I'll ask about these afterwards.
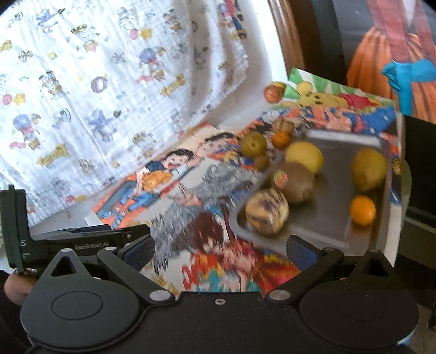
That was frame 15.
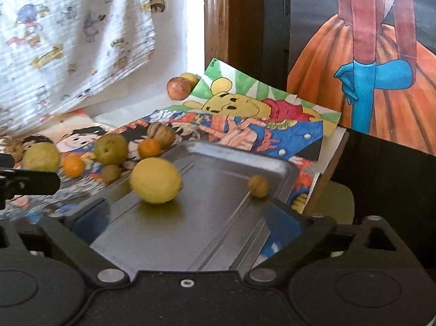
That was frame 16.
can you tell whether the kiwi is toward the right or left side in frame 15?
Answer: right
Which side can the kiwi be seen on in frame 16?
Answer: left
